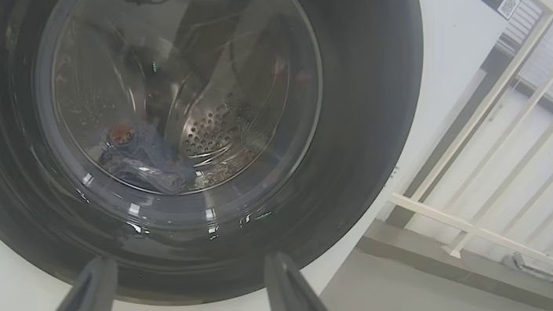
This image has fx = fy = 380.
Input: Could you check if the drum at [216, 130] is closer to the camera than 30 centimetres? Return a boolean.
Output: False
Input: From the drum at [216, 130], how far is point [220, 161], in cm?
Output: About 3.9 centimetres.
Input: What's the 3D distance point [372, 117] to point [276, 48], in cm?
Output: About 12.0 centimetres.
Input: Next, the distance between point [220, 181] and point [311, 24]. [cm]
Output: About 19.6 centimetres.
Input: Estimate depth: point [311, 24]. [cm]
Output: About 40.0 centimetres.
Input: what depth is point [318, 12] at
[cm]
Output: About 39.2 centimetres.
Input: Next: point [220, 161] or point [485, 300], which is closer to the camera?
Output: Point [220, 161].
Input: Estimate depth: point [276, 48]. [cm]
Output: About 41.5 centimetres.
